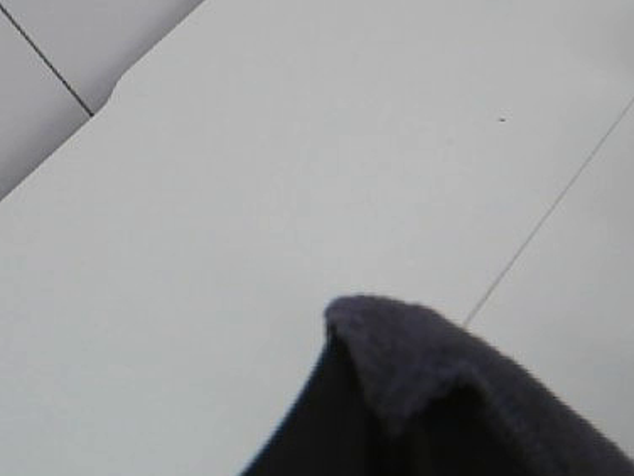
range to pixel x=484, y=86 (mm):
763
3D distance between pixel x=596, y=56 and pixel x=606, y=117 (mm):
76
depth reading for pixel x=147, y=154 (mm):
904
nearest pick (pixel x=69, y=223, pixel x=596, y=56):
pixel x=596, y=56
